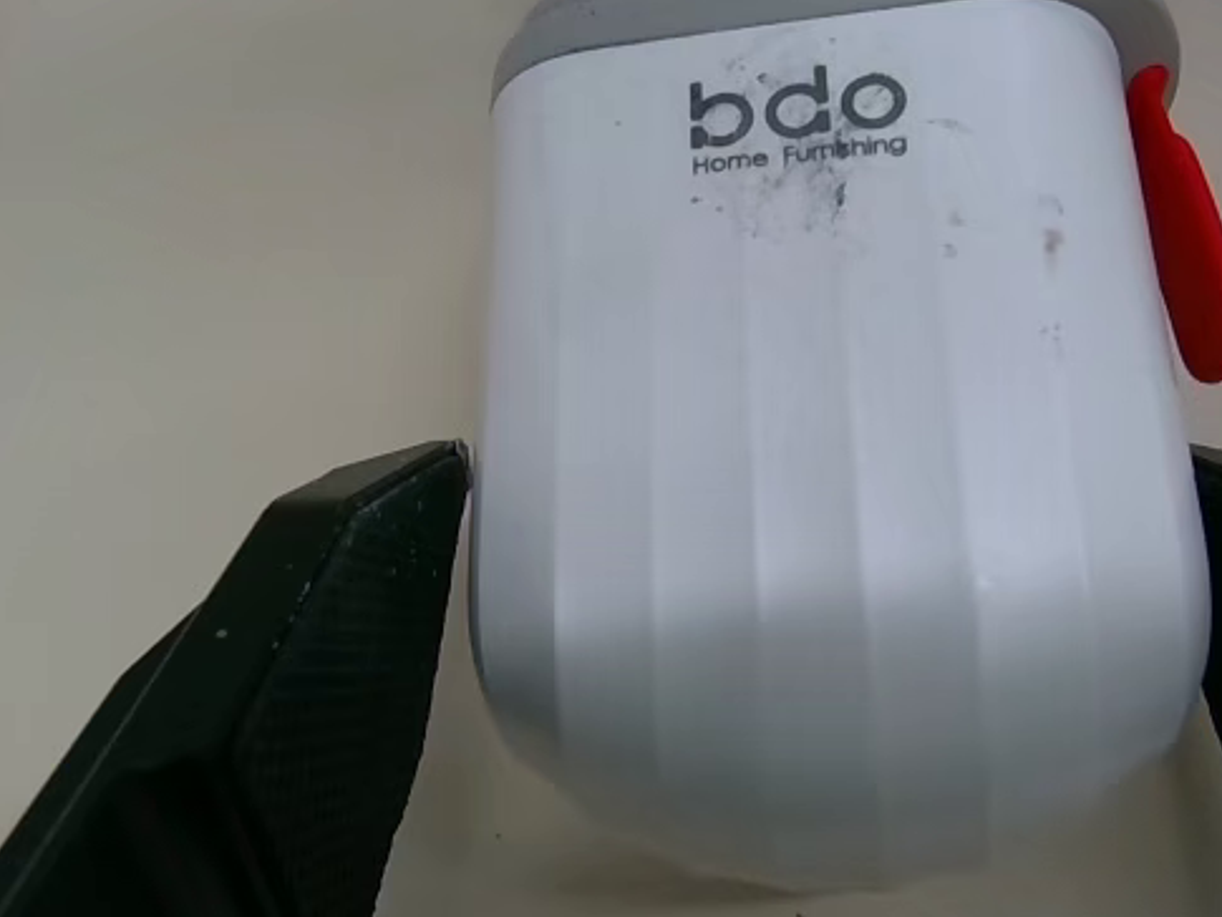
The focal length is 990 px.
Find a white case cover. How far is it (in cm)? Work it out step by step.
Pixel: (837, 424)
Endpoints: (480, 430), (1177, 390)
Size in pixels = √((1177 − 480)² + (430 − 390)²) = 698 px
Actual size ≈ 5.7 cm
Depth = focal length × actual size / size in pixels = 990 × 5.7 / 698 = 8.1 cm
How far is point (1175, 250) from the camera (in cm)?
9.5
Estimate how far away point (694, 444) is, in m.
0.077
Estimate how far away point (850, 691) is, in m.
0.070
